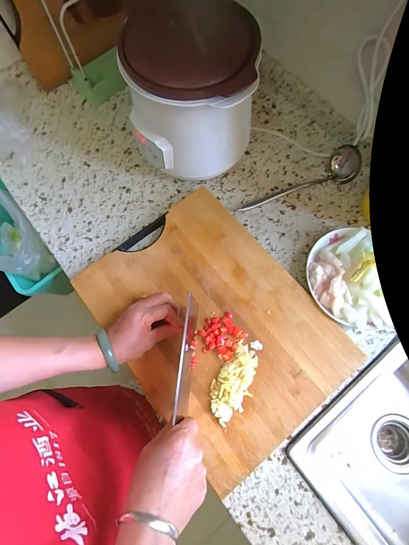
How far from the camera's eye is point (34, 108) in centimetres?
62.6

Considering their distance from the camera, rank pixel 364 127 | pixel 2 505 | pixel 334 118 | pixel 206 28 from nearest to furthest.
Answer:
pixel 2 505, pixel 206 28, pixel 364 127, pixel 334 118

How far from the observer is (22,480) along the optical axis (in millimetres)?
231

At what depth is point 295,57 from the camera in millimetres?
567

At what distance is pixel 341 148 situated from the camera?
20.57 inches

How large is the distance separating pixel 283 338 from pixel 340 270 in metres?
0.142

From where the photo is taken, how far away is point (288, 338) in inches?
17.38

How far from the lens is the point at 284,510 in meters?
0.395

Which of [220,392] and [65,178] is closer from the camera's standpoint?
[220,392]

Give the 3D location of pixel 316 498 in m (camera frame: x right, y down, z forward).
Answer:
(0.156, 0.317, 0.400)

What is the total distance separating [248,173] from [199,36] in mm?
245

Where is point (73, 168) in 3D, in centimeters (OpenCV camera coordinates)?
(-26.5, -21.0, 57.7)

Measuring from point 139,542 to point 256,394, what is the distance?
0.738 feet

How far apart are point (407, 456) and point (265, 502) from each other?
1.307 feet

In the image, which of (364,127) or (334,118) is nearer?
(364,127)

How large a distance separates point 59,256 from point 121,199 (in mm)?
156

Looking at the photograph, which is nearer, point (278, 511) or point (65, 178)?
point (278, 511)

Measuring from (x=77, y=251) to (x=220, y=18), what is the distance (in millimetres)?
413

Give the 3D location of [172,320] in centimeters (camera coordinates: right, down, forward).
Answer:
(-4.7, 7.0, 42.0)

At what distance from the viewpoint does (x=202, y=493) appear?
30.1cm

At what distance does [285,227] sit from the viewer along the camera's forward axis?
0.527m

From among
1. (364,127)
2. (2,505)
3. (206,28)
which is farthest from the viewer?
(364,127)

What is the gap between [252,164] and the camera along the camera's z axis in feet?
1.874
